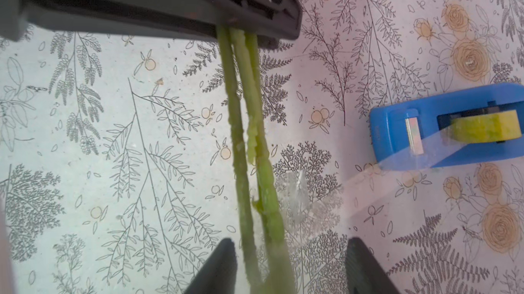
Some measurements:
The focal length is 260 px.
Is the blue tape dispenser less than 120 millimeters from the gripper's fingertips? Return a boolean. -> false
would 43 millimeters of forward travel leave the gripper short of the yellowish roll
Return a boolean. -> true
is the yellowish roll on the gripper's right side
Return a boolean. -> true
